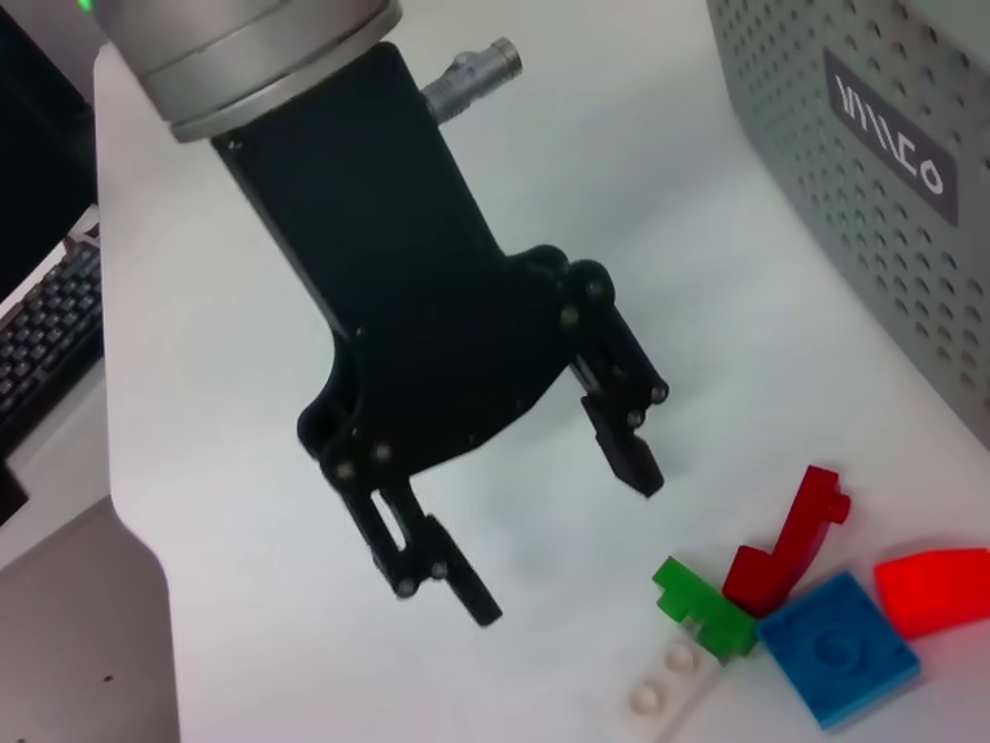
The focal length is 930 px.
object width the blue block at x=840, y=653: 30 millimeters
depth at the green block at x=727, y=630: 269 millimeters
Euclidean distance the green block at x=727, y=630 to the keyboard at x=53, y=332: 710 millimeters
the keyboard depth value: 808 millimeters
